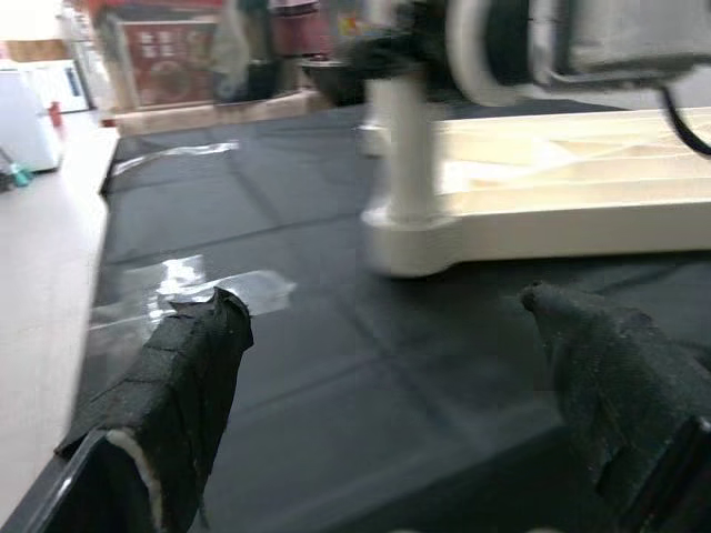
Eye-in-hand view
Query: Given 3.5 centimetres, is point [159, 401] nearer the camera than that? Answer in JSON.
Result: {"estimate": false}
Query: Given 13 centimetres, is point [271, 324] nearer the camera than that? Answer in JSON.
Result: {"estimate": false}
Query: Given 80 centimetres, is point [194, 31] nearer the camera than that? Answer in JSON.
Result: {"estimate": false}
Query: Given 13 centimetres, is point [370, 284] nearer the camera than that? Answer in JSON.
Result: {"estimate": false}
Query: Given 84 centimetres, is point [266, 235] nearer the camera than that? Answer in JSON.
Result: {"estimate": true}
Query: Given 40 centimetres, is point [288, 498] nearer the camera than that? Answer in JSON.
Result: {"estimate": true}
